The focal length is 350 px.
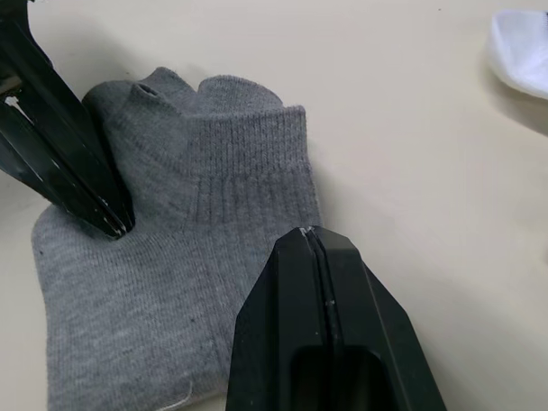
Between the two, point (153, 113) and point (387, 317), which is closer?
point (387, 317)

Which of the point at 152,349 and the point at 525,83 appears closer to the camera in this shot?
the point at 152,349

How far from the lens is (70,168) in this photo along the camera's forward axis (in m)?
0.115

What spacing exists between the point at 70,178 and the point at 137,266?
0.120ft

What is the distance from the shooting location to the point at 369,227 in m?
0.121

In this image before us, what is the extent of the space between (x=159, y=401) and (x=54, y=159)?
81 mm

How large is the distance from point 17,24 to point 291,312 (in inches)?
5.07

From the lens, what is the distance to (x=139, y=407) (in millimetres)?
81

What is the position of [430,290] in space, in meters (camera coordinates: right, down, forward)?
(0.049, 0.027, 0.109)

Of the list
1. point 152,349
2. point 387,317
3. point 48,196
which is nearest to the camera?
point 387,317

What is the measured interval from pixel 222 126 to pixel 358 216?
0.056m

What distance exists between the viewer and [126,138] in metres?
0.127

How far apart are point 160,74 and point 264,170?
0.254 feet

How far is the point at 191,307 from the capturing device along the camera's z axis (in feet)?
0.312

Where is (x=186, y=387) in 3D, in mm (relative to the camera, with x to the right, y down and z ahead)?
(-20, 42, 82)

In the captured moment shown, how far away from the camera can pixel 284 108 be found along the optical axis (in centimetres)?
11.7

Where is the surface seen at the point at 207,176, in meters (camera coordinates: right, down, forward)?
(-0.021, -0.009, 0.112)

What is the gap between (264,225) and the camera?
4.18 inches

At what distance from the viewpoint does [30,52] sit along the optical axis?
116 mm

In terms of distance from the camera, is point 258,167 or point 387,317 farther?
point 258,167

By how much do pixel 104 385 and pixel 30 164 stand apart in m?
0.073

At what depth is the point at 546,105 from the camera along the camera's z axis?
148mm

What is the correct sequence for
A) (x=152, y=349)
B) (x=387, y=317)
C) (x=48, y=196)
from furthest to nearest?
(x=48, y=196)
(x=152, y=349)
(x=387, y=317)
